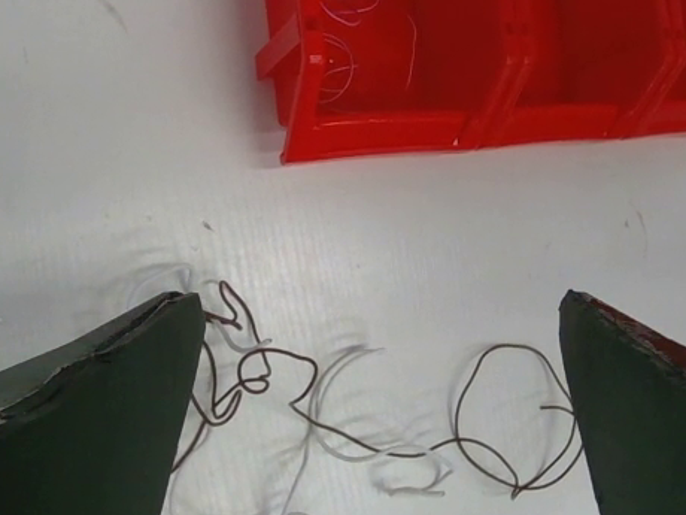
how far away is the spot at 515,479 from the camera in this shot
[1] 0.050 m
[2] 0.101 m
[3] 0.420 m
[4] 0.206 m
3
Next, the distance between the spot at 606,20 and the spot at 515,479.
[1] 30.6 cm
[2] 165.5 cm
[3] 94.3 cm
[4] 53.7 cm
1
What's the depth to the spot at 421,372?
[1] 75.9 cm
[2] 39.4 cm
2
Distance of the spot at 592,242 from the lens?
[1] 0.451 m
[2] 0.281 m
1
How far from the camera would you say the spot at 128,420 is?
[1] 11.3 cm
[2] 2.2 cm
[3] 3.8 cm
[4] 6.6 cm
1
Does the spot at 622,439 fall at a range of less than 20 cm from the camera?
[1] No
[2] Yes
2
